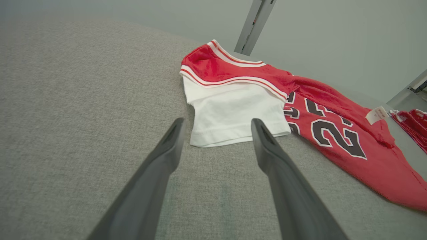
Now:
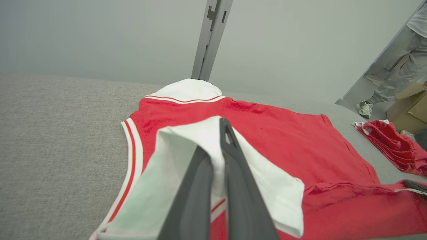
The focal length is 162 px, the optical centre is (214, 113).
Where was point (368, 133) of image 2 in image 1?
[401, 120]
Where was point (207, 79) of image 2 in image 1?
[249, 54]
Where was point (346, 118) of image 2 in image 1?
[382, 107]
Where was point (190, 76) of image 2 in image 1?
[232, 51]
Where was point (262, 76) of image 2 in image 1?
[302, 63]
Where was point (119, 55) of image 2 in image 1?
[177, 22]
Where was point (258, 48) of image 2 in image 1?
[302, 33]
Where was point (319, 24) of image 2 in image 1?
[371, 16]
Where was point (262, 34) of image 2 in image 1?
[309, 18]
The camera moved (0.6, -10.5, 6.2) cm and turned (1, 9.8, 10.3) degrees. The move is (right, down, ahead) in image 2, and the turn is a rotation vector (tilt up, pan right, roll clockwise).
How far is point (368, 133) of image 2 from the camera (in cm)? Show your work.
Match in image 1: (401, 120)
Lens distortion: too large to triangulate
Estimated depth ≈ 41.2 cm
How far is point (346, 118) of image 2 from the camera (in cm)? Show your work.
Match in image 1: (382, 107)
Lens distortion: too large to triangulate
Estimated depth ≈ 47.9 cm
